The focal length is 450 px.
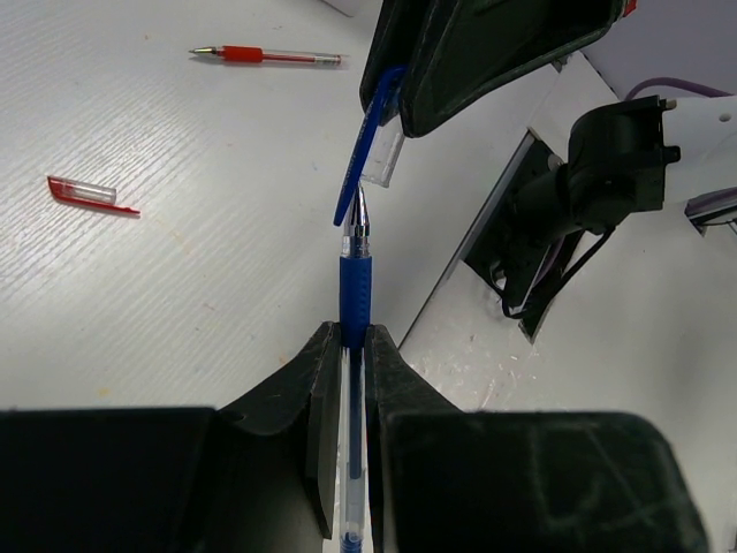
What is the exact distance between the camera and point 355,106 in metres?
0.39

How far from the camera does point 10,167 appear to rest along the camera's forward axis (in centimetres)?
25.6

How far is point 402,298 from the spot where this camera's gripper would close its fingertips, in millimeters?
223

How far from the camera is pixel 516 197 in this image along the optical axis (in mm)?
441

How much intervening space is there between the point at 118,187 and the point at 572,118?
0.51m

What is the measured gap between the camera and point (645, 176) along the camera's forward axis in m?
0.32

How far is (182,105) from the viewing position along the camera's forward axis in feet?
1.03

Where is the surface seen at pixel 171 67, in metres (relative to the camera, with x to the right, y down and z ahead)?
(-0.143, -0.153, 0.317)

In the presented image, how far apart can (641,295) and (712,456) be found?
0.21 metres

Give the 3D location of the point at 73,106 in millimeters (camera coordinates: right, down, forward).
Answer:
(-187, -111, 280)

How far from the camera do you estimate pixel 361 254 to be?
0.14 metres

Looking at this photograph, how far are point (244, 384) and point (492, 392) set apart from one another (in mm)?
217

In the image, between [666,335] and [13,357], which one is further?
[666,335]

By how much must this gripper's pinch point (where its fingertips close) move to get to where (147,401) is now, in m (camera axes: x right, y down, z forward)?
(-0.126, 0.054, 0.114)

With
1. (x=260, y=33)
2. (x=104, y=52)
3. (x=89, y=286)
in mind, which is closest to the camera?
(x=89, y=286)

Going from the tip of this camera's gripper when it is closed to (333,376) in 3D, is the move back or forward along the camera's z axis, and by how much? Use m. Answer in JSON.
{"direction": "back", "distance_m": 0.045}

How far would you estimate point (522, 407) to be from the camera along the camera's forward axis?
41.0cm

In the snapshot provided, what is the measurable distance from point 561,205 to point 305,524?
1.256 ft

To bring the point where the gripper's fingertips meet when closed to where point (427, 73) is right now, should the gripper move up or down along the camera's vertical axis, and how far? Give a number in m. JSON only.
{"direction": "up", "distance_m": 0.072}

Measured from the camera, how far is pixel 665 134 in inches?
12.62

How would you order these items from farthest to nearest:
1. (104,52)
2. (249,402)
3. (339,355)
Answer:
(104,52), (339,355), (249,402)

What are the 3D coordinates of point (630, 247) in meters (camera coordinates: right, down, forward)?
(0.323, -0.045, 0.558)

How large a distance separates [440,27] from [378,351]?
8.5cm

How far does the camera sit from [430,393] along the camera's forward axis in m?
0.09

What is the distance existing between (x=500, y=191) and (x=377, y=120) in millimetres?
361

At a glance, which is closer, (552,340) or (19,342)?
(19,342)

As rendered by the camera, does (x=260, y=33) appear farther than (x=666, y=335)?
No
